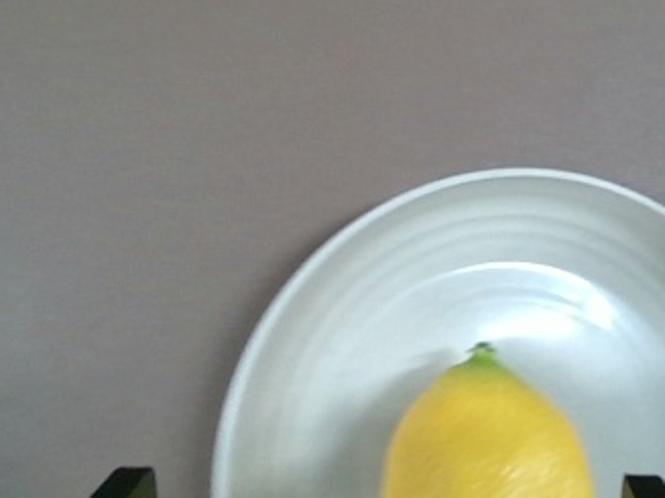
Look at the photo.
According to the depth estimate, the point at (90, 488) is twenty-six centimetres from the camera.
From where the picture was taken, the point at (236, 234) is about twenty-seven centimetres away.
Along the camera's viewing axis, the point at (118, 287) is twenty-seven centimetres out.
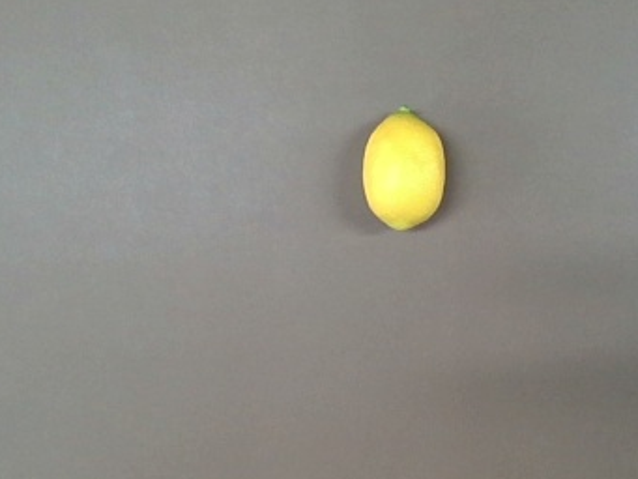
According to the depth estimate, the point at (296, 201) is sixty-one centimetres from the camera.
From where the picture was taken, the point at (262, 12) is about sixty centimetres away.
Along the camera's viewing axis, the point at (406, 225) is fifty-six centimetres out.
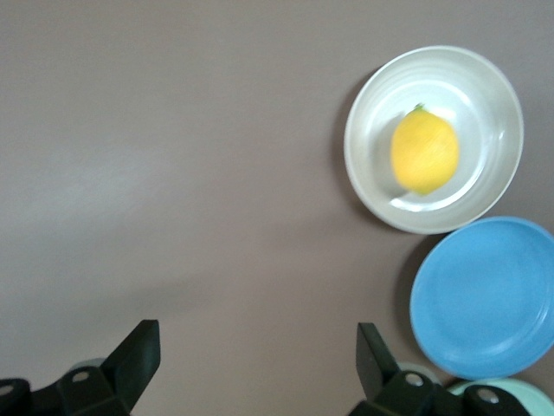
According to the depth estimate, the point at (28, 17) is thirty-four centimetres from the camera.
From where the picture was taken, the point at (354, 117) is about thirty-five centimetres away.
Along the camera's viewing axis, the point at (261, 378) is forty-one centimetres out.
